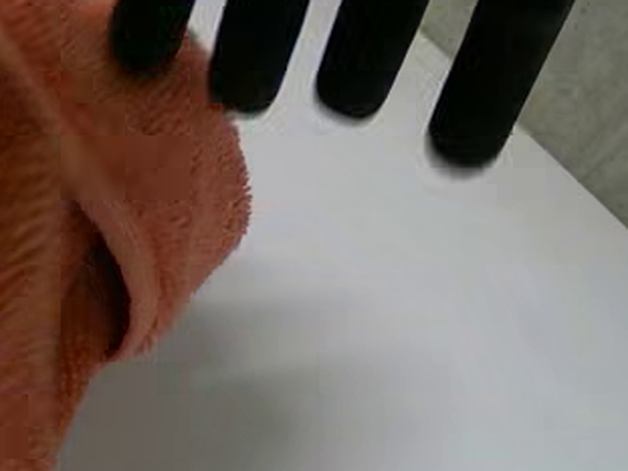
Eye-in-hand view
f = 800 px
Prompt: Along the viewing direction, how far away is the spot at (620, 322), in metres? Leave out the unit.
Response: 0.419

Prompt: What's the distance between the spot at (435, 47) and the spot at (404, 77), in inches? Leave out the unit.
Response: 5.3

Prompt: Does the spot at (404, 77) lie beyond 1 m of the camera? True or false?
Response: false

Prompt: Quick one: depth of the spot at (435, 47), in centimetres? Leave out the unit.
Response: 65.6

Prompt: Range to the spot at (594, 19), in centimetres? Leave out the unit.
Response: 60.0

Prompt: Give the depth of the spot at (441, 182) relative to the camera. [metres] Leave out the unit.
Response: 0.426

